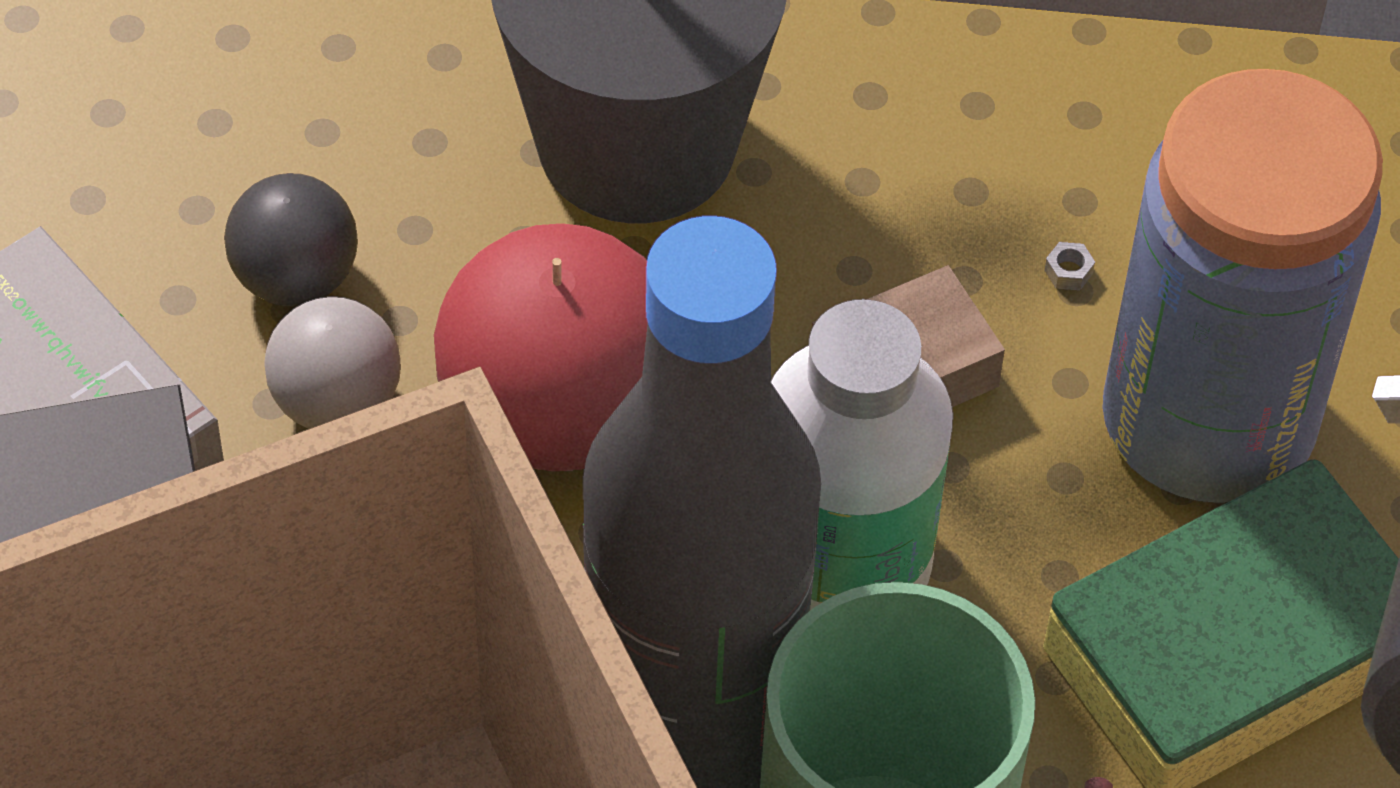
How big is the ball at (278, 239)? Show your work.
Physical span ~ 3.9 cm
Edges: (224, 239), (357, 239)
Span in the image = 357 - 224 = 133 px
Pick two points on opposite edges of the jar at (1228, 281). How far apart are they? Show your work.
Physical span ~ 6.3 cm
Edges: (1130, 257), (1352, 313)
Span in the image = sqrt((1352 - 1130)**2 + (313 - 257)**2) = 229 px
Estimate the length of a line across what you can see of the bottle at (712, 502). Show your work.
Physical span ~ 5.9 cm
Edges: (584, 502), (819, 502)
Span in the image = 819 - 584 = 235 px
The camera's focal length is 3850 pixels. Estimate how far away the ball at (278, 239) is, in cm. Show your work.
Distance from the camera = focal length * physical span / span in the image = 3850 * 3.9 / 133 = 112.9 cm
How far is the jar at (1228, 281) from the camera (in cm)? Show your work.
Distance from the camera = focal length * physical span / span in the image = 3850 * 6.3 / 229 = 105.9 cm
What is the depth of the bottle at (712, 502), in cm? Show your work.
Distance from the camera = focal length * physical span / span in the image = 3850 * 5.9 / 235 = 96.7 cm
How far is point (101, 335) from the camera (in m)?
1.125
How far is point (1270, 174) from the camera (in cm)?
103.1
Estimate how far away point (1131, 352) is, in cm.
109.6
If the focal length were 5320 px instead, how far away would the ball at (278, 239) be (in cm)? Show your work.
Distance from the camera = focal length * physical span / span in the image = 5320 * 3.9 / 133 = 156.0 cm
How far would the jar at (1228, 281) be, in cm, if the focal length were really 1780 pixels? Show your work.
Distance from the camera = focal length * physical span / span in the image = 1780 * 6.3 / 229 = 49.0 cm
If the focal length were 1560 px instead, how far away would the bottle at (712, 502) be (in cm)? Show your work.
Distance from the camera = focal length * physical span / span in the image = 1560 * 5.9 / 235 = 39.2 cm
